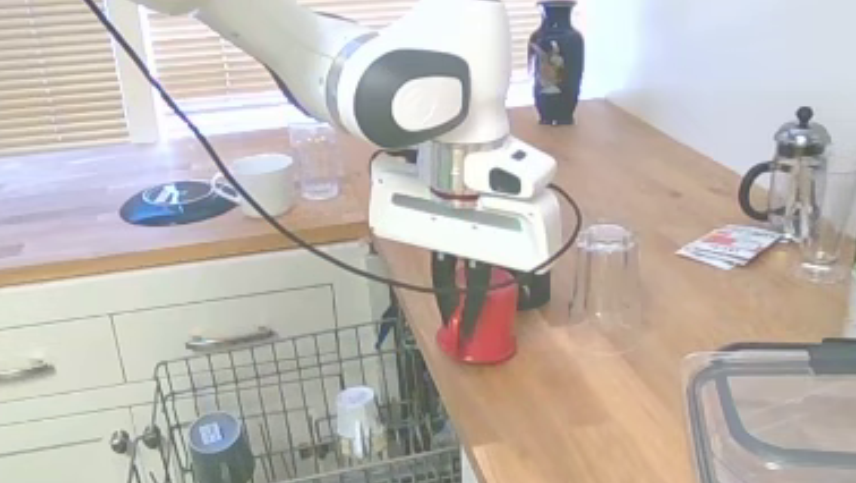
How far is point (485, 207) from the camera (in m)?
0.838
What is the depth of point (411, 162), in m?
0.876
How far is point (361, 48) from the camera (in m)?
0.732
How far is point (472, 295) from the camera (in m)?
0.891
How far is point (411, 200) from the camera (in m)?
0.878
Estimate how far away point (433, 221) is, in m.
0.871
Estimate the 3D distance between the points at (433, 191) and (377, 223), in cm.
8.8
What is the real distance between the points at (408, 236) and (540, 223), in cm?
15.0
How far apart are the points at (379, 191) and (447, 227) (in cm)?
8.1
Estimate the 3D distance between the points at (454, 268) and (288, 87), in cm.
24.4
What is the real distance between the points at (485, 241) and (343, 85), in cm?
21.6
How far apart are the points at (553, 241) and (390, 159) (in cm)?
18.5
